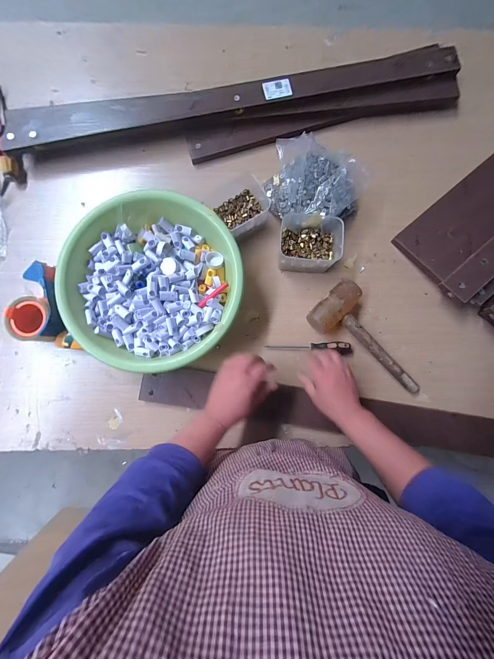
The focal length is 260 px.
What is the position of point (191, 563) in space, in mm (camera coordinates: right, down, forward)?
(-40, 169, 190)

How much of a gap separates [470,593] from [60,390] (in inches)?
27.16

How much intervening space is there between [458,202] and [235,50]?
668mm

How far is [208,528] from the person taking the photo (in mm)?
221

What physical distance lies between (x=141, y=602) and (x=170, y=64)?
39.26 inches

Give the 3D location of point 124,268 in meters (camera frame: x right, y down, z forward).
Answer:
(-0.239, -0.119, 0.515)

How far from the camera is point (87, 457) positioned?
4.168 ft

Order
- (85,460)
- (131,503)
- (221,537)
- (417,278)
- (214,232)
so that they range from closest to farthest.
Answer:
(221,537)
(131,503)
(214,232)
(417,278)
(85,460)

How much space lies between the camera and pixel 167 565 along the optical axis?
18.5 cm

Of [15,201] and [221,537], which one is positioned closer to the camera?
[221,537]

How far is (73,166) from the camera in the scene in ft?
2.105

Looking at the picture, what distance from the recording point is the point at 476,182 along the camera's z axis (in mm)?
606

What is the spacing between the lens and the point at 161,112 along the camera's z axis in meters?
0.598

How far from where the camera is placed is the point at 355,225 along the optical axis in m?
0.624

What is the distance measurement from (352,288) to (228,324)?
0.884ft

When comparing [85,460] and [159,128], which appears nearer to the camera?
[159,128]

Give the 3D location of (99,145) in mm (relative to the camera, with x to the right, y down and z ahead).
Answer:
(-350, -436, 624)

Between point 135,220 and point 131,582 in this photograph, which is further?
point 135,220

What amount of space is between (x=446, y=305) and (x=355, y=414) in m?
0.369

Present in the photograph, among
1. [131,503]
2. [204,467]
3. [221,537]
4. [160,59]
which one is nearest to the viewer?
[221,537]

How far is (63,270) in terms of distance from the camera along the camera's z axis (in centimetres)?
49.1

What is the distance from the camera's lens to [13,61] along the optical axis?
662 millimetres

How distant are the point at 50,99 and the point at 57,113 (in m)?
0.123
